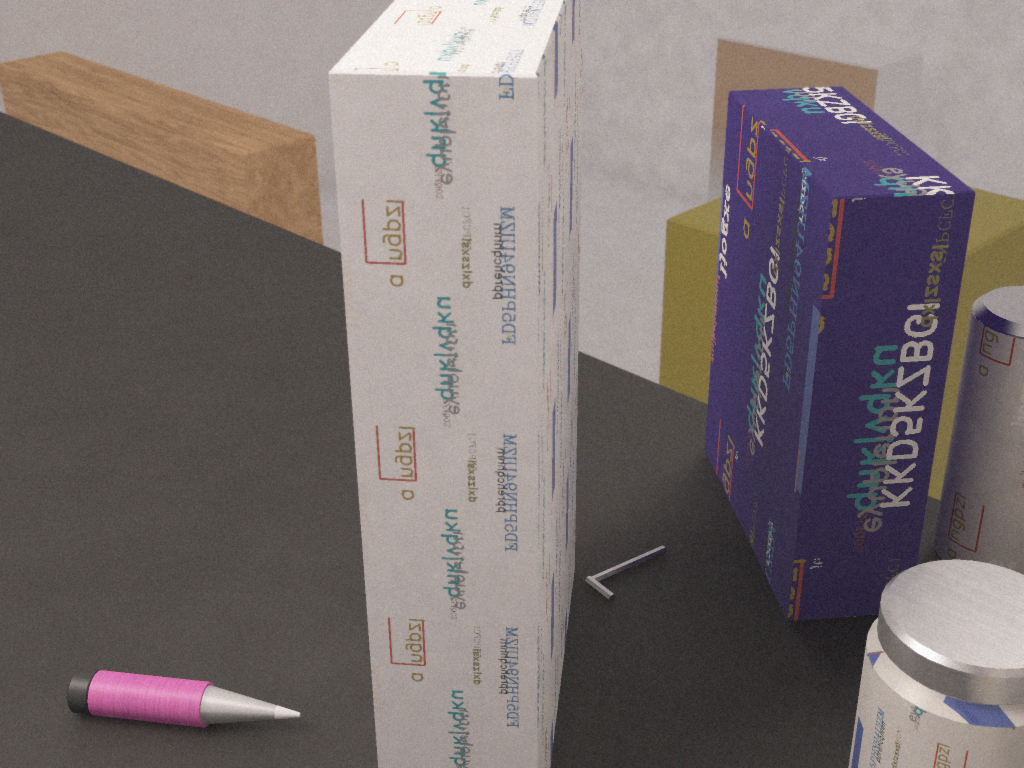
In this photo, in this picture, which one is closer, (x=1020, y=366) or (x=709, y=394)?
(x=1020, y=366)

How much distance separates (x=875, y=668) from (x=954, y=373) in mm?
1343

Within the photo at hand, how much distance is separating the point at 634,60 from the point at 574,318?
328.0cm

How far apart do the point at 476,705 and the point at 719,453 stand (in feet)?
0.978

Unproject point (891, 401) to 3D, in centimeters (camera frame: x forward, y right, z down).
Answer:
(55.8, 15.8, 0.7)

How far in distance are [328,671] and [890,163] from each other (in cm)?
31.9

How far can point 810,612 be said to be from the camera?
1.985 feet

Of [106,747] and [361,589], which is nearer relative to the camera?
[106,747]

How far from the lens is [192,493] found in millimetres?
708

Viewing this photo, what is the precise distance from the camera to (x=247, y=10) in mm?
3432

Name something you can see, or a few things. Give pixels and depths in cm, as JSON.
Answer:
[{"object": "hex key", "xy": [619, 569], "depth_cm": 63.9}]

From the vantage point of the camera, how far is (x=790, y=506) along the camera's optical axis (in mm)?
591

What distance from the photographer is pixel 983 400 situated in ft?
1.942

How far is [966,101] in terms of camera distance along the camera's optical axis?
300.6cm

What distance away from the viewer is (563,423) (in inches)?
20.17

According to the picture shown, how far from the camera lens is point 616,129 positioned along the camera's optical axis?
3.836 meters

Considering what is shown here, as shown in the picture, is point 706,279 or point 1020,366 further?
point 706,279

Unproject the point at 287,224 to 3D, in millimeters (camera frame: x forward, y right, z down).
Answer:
(2301, -385, -274)
